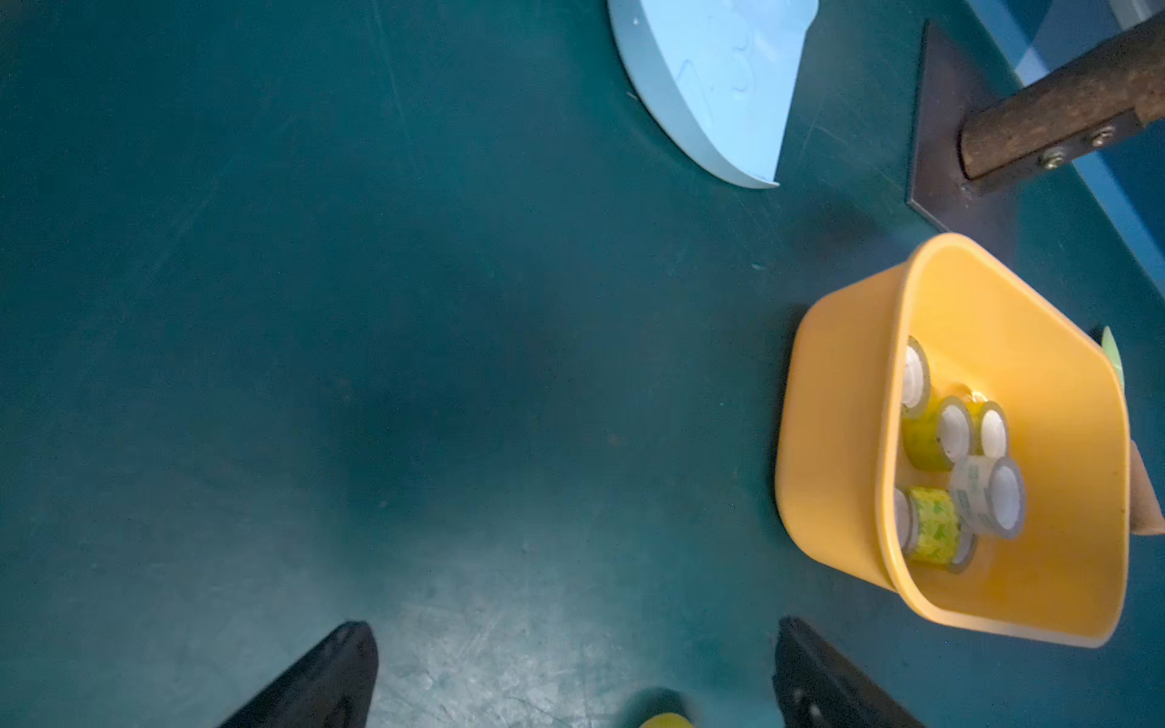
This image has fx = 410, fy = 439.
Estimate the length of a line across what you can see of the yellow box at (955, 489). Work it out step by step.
Real size ~ 16.2 cm
Edge pixels: (935, 621), (991, 256)
Apparent size = sqrt((991 - 935)**2 + (621 - 256)**2) = 369 px
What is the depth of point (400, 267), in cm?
14.9
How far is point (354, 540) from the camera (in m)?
0.138
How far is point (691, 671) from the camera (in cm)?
18.9
